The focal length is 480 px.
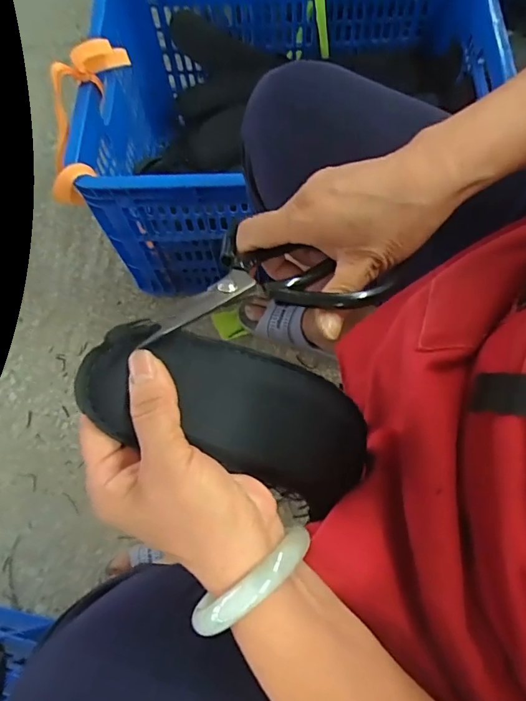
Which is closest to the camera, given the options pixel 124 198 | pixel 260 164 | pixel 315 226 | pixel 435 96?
pixel 315 226

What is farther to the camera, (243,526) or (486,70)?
(486,70)

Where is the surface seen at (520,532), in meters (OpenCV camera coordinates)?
(0.132, 0.094, 0.246)

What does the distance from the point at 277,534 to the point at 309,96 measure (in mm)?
363

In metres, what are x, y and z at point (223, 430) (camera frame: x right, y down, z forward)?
(-0.021, 0.042, 0.251)

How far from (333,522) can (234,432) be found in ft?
0.417

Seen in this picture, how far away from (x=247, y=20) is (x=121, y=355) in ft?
2.475

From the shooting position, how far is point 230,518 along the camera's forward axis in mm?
218

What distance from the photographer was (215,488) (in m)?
0.220

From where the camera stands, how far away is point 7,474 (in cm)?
79.4

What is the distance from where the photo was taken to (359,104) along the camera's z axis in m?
0.411

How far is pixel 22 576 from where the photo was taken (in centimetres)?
72.7

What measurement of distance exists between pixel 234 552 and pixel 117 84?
77.8cm

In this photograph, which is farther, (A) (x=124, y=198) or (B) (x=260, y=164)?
(A) (x=124, y=198)

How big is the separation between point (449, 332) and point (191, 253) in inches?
20.30

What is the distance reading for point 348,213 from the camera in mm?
275

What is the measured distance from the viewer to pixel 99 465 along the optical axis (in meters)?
0.239

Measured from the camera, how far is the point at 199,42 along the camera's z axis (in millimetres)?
809

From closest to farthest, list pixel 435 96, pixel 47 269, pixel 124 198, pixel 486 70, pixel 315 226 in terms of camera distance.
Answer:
pixel 315 226 < pixel 124 198 < pixel 486 70 < pixel 435 96 < pixel 47 269

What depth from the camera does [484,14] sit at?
27.22 inches

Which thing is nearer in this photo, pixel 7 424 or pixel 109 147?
pixel 109 147

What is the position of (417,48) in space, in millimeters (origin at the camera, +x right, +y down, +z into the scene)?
(253, -496, 785)

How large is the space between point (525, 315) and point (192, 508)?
0.756 feet
